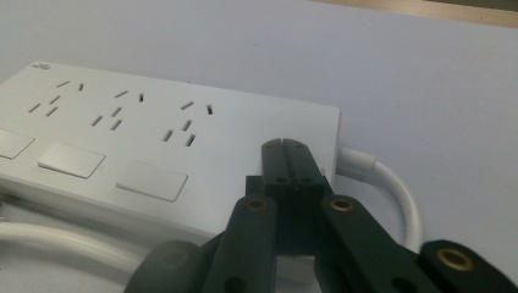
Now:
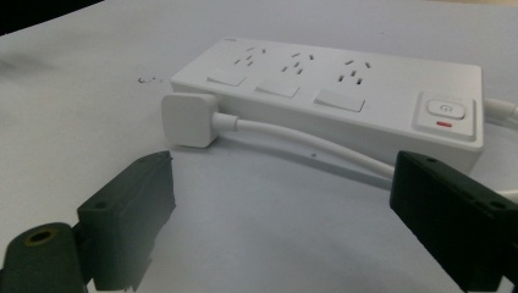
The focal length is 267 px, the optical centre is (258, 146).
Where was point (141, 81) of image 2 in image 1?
out of view
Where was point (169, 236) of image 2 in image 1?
out of view
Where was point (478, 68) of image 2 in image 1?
[336, 111]
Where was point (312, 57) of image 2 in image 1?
[141, 98]
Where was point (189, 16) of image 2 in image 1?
[24, 15]
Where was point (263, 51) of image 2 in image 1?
[79, 88]
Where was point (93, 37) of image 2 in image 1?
out of view
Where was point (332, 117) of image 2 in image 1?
[135, 213]
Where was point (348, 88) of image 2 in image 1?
[172, 154]
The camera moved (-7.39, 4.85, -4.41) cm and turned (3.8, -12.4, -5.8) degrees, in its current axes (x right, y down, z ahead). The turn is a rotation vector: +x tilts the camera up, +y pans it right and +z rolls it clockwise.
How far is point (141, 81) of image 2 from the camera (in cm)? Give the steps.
Same point in image 1: out of view, so can't triangulate
Depth by eye ≈ 27.1 cm
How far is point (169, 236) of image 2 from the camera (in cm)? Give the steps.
Same point in image 1: out of view, so can't triangulate
Depth by eye ≈ 14.0 cm
